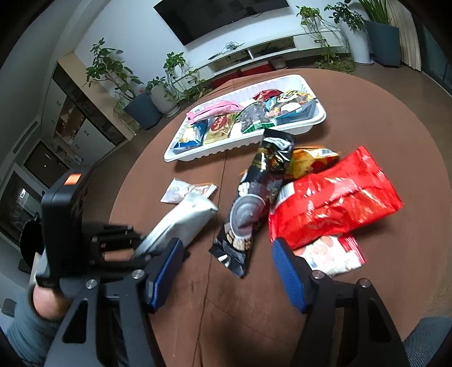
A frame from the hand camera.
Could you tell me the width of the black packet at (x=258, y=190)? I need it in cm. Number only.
3.4

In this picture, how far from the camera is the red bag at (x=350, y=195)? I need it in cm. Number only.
11.4

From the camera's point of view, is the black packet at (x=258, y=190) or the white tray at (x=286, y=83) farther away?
white tray

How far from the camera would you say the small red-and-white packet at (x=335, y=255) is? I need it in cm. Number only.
11.9

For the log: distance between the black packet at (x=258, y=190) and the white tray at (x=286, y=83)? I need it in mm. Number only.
294

